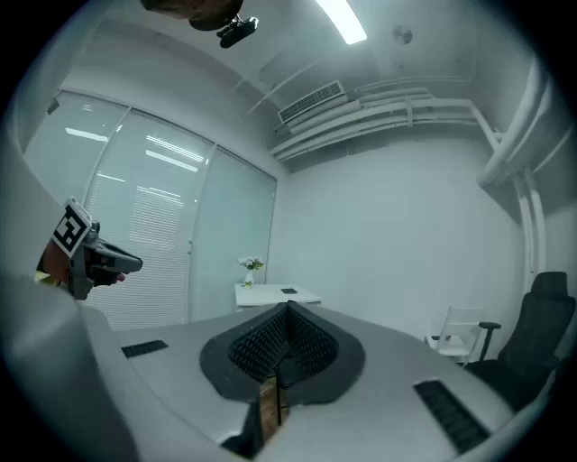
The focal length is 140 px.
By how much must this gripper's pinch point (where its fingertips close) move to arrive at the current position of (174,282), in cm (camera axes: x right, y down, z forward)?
(-112.4, 41.0, 96.0)

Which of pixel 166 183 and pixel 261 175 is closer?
pixel 166 183

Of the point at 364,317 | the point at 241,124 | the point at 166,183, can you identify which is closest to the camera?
the point at 166,183

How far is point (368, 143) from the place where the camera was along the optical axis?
1.557 m

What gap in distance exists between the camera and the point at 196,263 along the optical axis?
1.254 meters

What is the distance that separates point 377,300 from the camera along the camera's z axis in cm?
126.6

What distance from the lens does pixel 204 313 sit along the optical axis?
128.0 centimetres

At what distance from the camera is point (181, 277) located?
3.698 feet

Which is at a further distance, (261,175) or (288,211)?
(288,211)

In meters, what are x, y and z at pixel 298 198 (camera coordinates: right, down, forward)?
(0.156, -0.607, 2.197)

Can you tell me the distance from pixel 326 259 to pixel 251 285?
3.255ft

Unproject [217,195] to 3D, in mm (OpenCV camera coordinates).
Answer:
(-828, -467, 1435)

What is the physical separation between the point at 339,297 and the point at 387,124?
2207 millimetres

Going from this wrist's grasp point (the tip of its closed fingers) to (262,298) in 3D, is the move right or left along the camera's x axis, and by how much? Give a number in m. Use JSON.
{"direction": "left", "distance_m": 0.229}

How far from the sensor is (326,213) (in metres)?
1.839

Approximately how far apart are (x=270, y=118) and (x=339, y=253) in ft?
8.382

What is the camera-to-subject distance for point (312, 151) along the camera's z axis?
217.8 cm

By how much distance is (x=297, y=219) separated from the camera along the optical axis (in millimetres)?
2142

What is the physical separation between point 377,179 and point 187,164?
2184mm

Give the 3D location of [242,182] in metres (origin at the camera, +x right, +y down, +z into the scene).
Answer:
(-0.619, -0.707, 1.695)

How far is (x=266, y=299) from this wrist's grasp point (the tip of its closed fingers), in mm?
1145

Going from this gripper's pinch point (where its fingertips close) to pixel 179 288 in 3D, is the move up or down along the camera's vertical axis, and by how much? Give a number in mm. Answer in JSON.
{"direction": "down", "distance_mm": 475}

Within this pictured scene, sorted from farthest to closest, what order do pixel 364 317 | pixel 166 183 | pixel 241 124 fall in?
pixel 241 124, pixel 364 317, pixel 166 183

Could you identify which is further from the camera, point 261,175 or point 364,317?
point 261,175

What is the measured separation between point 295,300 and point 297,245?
99.5 centimetres

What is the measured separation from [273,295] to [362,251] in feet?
3.620

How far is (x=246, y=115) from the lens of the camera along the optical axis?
1581 mm
